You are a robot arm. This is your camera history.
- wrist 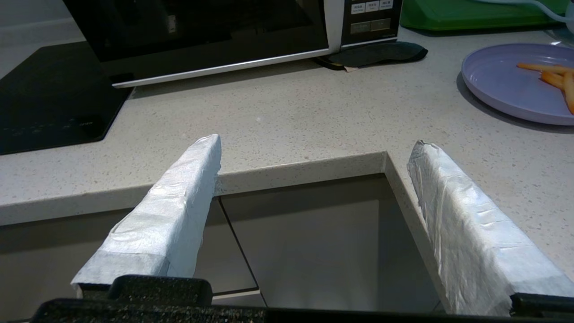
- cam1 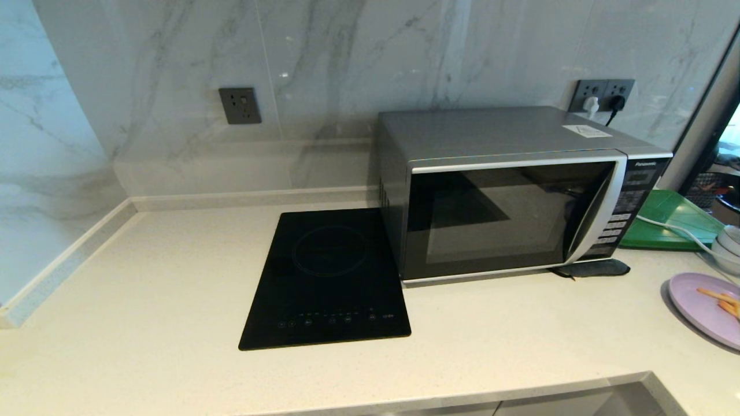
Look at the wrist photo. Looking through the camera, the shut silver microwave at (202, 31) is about 43.2 cm away.
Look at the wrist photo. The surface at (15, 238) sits 42.0 cm from the camera.
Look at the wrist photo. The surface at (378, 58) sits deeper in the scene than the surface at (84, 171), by 8.7 cm.
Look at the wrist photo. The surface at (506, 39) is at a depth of 50.7 cm.
